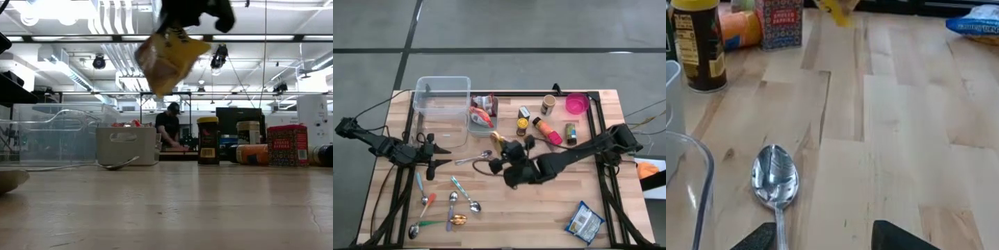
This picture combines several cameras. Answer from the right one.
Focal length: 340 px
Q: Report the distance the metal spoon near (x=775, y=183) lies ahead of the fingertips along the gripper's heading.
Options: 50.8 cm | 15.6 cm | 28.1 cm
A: 15.6 cm
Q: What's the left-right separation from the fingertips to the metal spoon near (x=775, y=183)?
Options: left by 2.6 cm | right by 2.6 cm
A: left by 2.6 cm
